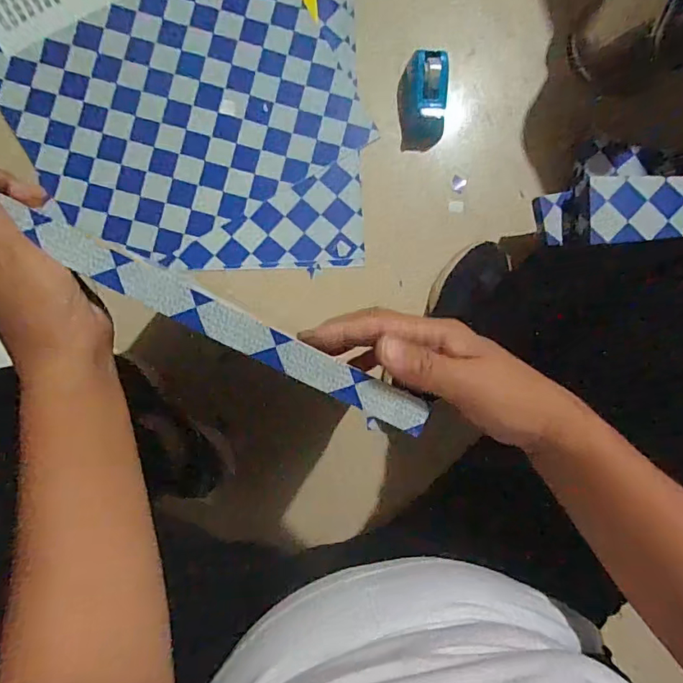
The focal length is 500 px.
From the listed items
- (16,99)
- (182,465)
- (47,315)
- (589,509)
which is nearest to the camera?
(47,315)

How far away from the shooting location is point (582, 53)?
74.1 cm

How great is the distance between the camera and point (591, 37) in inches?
28.03

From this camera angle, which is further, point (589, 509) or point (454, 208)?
point (454, 208)

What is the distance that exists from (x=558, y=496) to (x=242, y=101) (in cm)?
67.0

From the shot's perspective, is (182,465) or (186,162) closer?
(182,465)

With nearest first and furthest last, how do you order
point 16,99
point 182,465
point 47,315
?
point 47,315, point 182,465, point 16,99

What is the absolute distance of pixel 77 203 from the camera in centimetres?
71.6

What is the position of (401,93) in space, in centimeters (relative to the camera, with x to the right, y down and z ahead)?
(9.0, -37.0, 74.5)

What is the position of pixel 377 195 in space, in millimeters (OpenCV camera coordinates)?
(54, -218, 747)

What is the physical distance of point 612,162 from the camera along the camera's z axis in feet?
2.314

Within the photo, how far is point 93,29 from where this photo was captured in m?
0.724

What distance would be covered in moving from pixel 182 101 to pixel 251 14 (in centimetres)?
16.7

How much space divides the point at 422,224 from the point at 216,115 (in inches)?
13.38

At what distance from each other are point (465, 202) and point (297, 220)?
0.254m

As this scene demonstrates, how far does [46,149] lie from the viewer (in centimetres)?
71.3

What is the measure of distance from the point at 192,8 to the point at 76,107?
22.0 centimetres

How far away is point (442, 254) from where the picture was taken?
741 mm

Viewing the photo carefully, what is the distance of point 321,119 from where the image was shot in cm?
74.1

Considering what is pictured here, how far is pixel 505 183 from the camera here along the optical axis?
757 millimetres

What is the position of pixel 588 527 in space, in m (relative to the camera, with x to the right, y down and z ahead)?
(0.162, 0.121, 0.325)

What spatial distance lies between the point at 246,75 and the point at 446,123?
302 millimetres

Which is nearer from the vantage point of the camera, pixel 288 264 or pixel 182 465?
pixel 182 465
